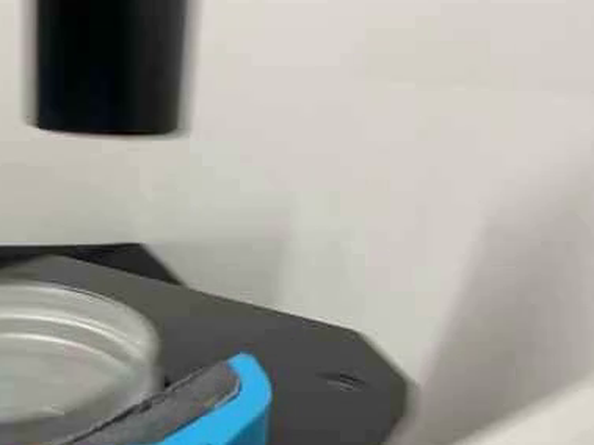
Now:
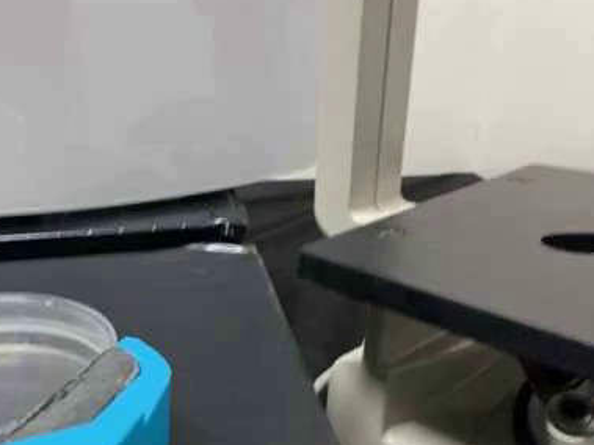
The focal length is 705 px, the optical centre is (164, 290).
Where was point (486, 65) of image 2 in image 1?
hidden
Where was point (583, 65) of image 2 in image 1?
[202, 143]
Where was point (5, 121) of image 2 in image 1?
out of view
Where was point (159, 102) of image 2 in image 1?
out of view
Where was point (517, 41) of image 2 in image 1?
hidden
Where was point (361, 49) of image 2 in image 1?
out of view
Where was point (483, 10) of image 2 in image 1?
hidden
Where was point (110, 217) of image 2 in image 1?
out of view
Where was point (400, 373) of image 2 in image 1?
out of view
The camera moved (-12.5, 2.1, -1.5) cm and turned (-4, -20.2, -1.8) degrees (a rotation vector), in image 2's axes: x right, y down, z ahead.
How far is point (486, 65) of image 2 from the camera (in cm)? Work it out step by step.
In image 1: hidden, so can't triangulate
Depth by eye ~ 106.6 cm
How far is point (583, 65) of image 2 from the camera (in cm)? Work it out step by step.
In image 1: (202, 143)
Lens distortion: small
Without the rotation = (202, 143) rotated by (4, 20.2, 1.8) degrees = (477, 80)
Parallax in x = 477 - 583 = -106 px
Pixels from centre = 477 - 164 = 313 px
Depth = (focal length * move right - pixels from centre * move ahead) / parallax = (705 * (-12.5) - 313 * (-1.5)) / (-106) = (-8812.5 - (-469.5)) / (-106) = -8343 / (-106) = 78.7 cm
